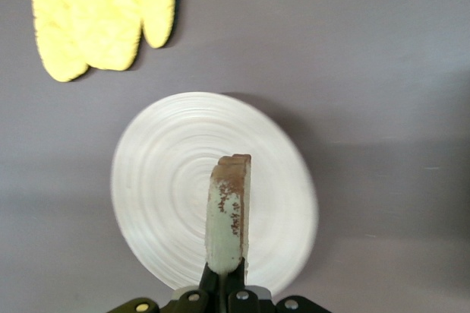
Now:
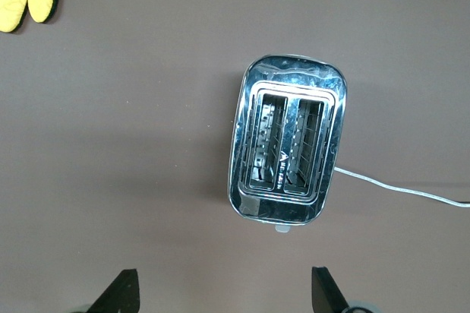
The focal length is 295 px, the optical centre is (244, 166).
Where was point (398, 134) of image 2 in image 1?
out of view
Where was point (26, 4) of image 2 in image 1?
[142, 27]
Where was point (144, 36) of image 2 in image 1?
[310, 31]
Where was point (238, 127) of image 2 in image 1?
out of view
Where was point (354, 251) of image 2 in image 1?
out of view
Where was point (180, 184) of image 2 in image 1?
[383, 266]
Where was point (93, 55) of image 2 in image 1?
[231, 78]
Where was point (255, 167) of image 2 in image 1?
out of view
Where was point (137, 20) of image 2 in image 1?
[296, 9]
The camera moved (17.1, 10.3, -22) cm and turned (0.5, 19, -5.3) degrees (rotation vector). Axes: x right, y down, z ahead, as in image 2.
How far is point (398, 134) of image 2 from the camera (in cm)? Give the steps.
In image 1: out of view, so can't triangulate
Estimated depth ≈ 59.3 cm
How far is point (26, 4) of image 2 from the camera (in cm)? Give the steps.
In image 1: (142, 27)
Lens distortion: small
Corrected for the turn = (142, 27) rotated by (-0.5, -19, 5.3) degrees = (31, -11)
Parallax in y = -11 − 4 = -15 px
Pixels from centre = -11 − 166 = -177 px
Depth = (focal length × move down − pixels from centre × move ahead) / parallax = (295 × 10.3 − (-177) × (-22)) / (-15) = (3038.5 − 3894) / (-15) = -855.5 / (-15) = 57.0 cm
